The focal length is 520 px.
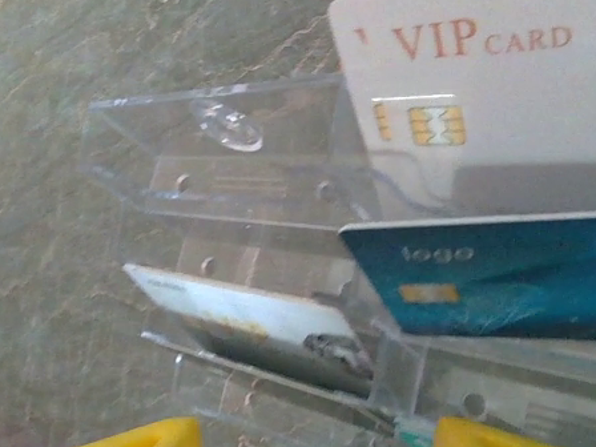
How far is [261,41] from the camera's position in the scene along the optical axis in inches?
11.33

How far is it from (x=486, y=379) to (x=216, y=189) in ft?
0.322

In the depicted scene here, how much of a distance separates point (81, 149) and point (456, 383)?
31.6cm

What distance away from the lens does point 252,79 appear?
0.284 metres

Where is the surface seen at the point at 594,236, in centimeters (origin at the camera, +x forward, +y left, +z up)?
(7.4, -4.3, -0.2)

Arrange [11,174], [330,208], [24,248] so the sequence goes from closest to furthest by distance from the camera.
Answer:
[330,208], [24,248], [11,174]

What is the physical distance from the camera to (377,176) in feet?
0.397

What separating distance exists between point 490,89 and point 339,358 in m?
0.084

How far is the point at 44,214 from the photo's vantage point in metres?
0.371

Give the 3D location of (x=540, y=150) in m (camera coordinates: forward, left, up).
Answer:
(0.095, -0.045, 0.013)

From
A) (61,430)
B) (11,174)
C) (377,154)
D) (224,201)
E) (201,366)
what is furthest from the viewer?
(11,174)

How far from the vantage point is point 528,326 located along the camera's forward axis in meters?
0.106

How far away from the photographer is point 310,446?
0.654 ft

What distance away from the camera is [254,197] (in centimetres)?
15.8

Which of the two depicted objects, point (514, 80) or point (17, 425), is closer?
point (514, 80)

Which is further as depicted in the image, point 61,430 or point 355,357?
point 61,430

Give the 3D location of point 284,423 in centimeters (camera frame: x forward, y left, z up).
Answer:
(20.9, 0.6, -8.2)

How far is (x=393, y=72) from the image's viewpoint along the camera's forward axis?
0.104 meters

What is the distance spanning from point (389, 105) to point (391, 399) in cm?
7.7

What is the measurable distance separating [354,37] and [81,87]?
34.1 centimetres

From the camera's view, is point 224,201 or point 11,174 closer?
point 224,201

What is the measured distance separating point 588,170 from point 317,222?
69 millimetres

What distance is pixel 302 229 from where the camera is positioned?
0.477ft
